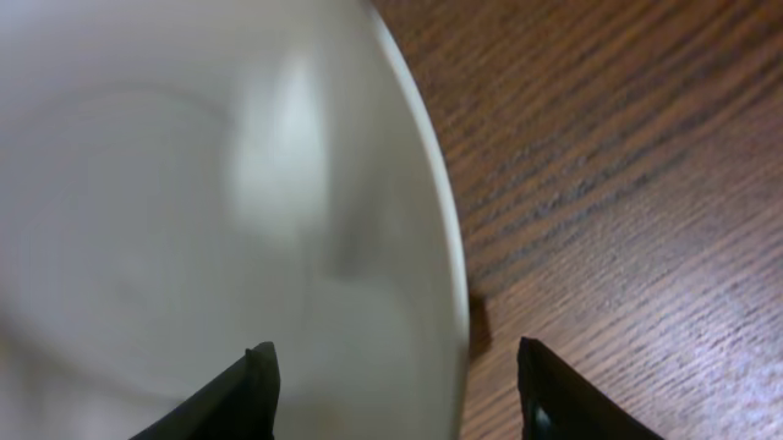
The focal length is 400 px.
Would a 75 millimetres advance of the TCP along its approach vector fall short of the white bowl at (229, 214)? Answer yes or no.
No
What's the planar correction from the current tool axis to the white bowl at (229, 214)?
48 millimetres to the left, 22 millimetres up
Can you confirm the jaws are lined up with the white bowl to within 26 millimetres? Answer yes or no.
No
